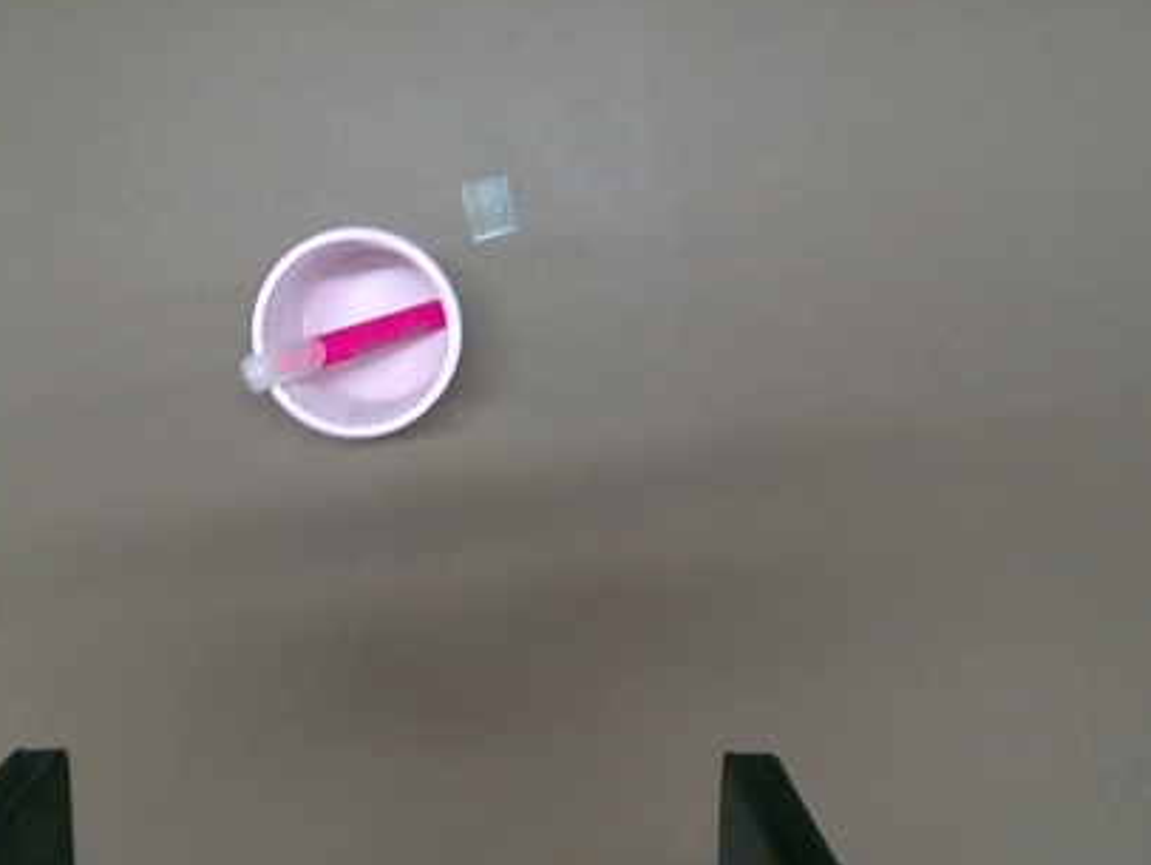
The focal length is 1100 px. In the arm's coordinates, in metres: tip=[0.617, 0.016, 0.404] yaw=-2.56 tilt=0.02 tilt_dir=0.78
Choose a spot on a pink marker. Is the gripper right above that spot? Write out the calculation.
Pink marker: at (296, 361)
Going straight down, the gripper lands at: (469, 407)
Gap right in the picture ~ -0.072 m
Gap up in the picture ~ 0.034 m
Picture right, in the arm's axes = (cos(yaw), sin(yaw)) = (cos(-2.56), sin(-2.56)) = (-0.836, -0.549)
Picture up, in the arm's axes = (-sin(yaw), cos(yaw)) = (0.549, -0.836)
Move = gap right * picture right + gap up * picture up = -0.072 * (-0.836, -0.549) + 0.034 * (0.549, -0.836) = (0.079, 0.011) m
Goal = tip + move = (0.617, 0.016) + (0.079, 0.011) = (0.696, 0.027) m
Distance to move = sqrt(0.079**2 + 0.011**2) = 0.080 m
Lined up (within 0.02 m)? 0.080 >= 0.02, so no
